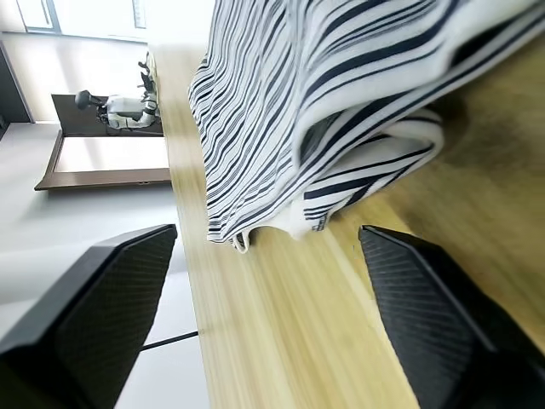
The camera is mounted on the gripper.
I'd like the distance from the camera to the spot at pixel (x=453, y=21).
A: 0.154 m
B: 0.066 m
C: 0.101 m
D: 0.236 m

B

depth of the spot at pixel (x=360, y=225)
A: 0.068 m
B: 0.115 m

B

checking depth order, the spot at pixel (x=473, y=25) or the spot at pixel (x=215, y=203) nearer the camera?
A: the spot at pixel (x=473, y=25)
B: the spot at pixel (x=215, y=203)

A

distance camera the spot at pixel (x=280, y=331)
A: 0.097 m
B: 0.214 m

B

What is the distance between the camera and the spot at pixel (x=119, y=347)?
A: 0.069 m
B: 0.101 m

A

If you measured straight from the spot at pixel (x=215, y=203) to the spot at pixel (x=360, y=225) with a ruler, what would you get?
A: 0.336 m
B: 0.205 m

B

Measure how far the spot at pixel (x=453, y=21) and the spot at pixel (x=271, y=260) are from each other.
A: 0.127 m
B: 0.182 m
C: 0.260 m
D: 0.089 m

B

